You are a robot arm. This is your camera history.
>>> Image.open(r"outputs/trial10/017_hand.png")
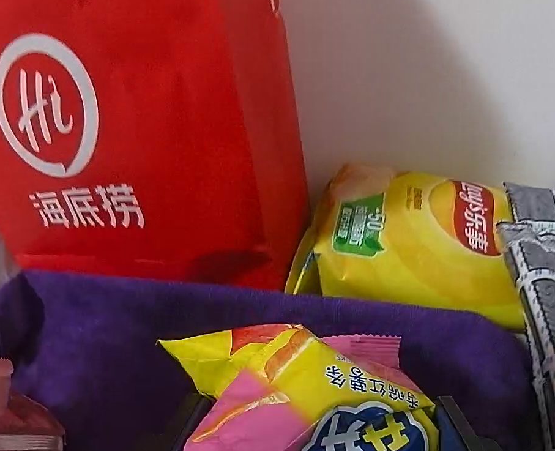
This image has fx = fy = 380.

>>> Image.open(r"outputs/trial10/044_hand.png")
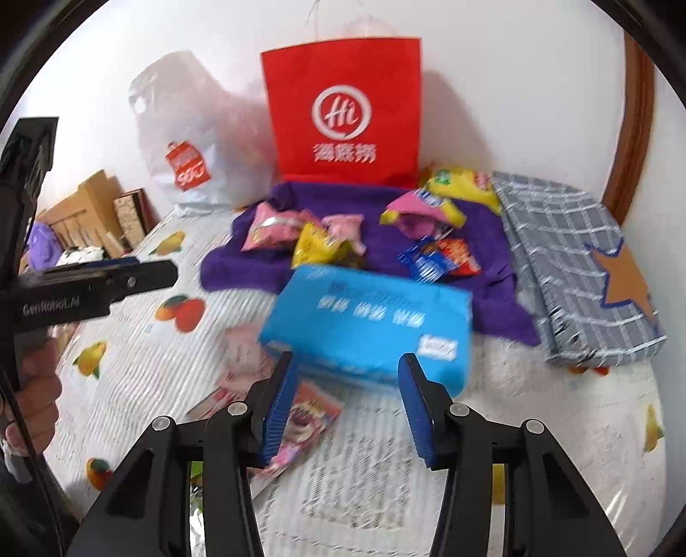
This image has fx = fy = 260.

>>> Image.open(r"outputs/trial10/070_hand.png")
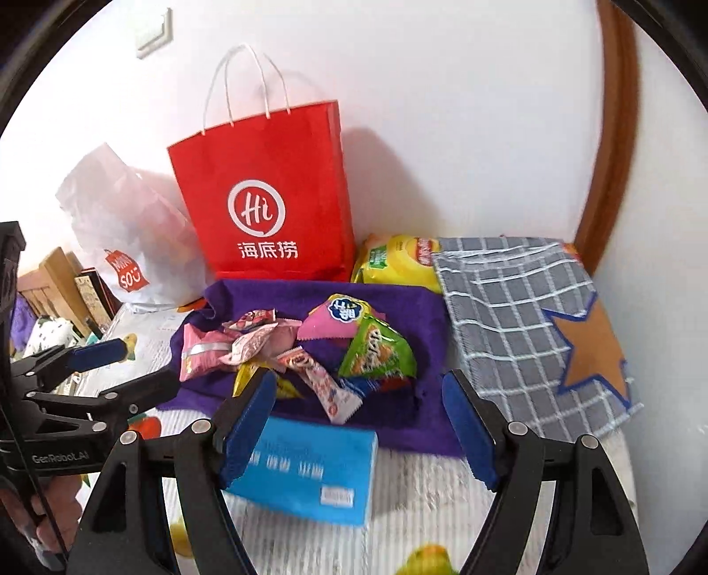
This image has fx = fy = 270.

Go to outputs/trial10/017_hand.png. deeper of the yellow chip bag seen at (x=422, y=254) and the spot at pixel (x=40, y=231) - the spot at pixel (x=40, y=231)
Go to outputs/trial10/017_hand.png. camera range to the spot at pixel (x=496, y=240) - 201 millimeters
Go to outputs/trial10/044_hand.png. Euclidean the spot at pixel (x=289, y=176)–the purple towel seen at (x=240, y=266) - 217 millimeters
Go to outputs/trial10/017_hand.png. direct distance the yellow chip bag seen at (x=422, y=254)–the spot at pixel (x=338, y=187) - 76 millimeters
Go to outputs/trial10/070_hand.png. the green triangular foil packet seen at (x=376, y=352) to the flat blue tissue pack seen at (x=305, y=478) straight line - 142 millimeters
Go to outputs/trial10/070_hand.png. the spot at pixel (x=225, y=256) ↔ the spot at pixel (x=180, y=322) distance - 142 millimeters
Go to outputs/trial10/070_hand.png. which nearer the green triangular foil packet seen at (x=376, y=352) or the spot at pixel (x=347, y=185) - the green triangular foil packet seen at (x=376, y=352)
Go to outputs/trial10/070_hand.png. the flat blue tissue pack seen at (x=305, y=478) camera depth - 183 millimeters
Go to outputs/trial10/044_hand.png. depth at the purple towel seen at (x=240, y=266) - 278 millimeters
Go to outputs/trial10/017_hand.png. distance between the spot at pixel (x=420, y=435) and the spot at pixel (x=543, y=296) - 101 millimeters
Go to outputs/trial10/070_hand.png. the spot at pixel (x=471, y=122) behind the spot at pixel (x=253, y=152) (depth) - 61 millimeters
